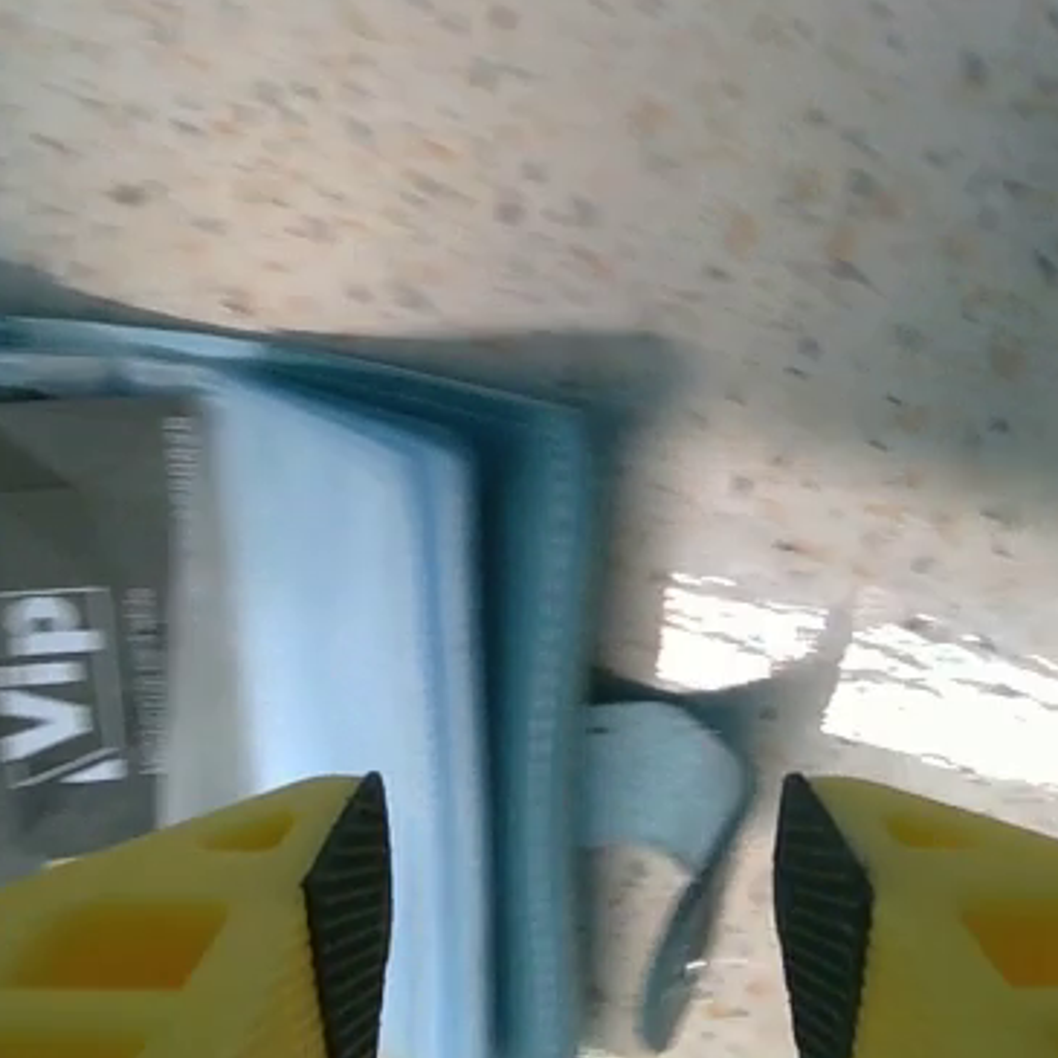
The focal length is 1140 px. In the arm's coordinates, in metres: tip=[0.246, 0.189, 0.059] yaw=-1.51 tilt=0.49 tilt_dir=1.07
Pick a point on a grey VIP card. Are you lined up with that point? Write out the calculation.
Grey VIP card: pixel (42, 639)
Going straight down, the gripper lands at: (754, 612)
Offset right in the image ≈ -0.102 m
Offset up in the image ≈ -0.013 m
Image right, in the arm's axes = (cos(yaw), sin(yaw)) = (cos(-1.51), sin(-1.51)) = (0.061, -0.998)
Image up, in the arm's axes = (-sin(yaw), cos(yaw)) = (0.998, 0.061)
Move = offset right · image right + offset up · image up = -0.102 · (0.061, -0.998) + (-0.013) · (0.998, 0.061) = (-0.019, 0.101) m
Goal = tip + move = (0.246, 0.189) + (-0.019, 0.101) = (0.227, 0.290) m
Distance to move = √((-0.019)² + 0.101²) = 0.103 m
Lined up (within 0.02 m)? 0.103 ≥ 0.02, so no
